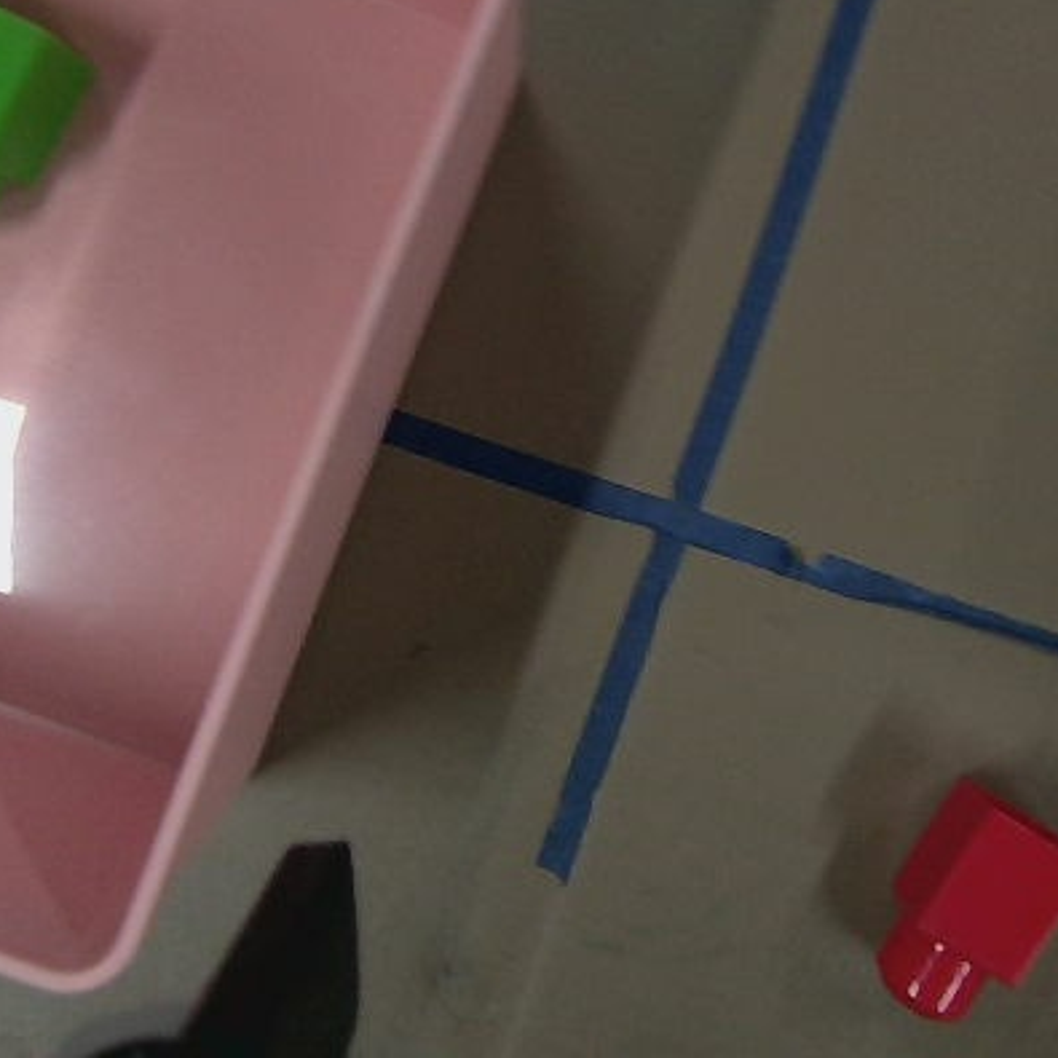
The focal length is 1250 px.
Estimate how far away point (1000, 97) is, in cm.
34.9
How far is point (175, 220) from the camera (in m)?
0.34
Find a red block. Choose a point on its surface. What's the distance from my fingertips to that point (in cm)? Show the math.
Where the fingertips would meet: pixel (726, 863), depth ~ 16.0 cm
Red block: pixel (984, 898), depth ~ 31.8 cm
Ahead = object depth - fingertip depth = 31.8 - 16.0 = 15.8 cm
Right of the fingertips ~ 7.8 cm
Down from the fingertips ~ 6.6 cm
Total distance = sqrt(ahead**2 + right**2 + down**2) = sqrt(15.8**2 + 7.8**2 + 6.6**2) = 18.8 cm
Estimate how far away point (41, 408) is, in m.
0.34
